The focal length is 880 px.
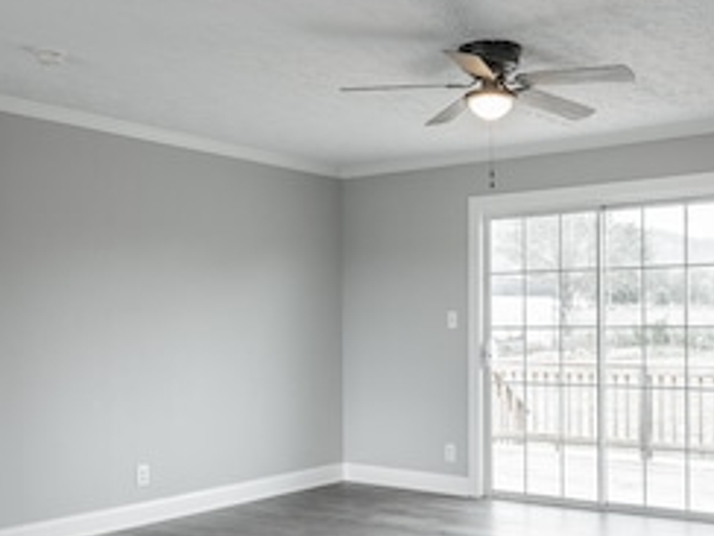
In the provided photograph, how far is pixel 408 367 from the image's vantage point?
22.8 ft

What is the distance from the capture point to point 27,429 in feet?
17.9

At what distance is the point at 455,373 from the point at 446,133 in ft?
6.06

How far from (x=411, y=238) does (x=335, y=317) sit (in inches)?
38.0

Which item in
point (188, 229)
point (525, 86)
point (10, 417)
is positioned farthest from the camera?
point (188, 229)

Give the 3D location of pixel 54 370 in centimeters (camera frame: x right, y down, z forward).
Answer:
(-178, 64, 561)

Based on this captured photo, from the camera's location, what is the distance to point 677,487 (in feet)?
18.2

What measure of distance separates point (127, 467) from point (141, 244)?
1458mm

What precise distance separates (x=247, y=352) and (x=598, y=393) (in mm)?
2598

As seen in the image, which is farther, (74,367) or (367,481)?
(367,481)

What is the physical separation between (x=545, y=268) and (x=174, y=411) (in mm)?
2800

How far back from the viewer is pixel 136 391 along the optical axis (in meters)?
5.99

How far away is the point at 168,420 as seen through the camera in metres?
6.15

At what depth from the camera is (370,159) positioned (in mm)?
7052

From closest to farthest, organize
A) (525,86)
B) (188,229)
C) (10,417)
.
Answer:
1. (525,86)
2. (10,417)
3. (188,229)

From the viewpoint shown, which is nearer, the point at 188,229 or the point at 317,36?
the point at 317,36

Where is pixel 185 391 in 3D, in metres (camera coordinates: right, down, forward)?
(-1.14, 0.87, 6.27)

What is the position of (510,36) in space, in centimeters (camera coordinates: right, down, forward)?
(71, -103, 398)

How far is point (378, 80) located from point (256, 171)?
7.34 feet

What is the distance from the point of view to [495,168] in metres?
6.54

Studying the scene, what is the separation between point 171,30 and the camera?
13.7 feet

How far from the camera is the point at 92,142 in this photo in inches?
232
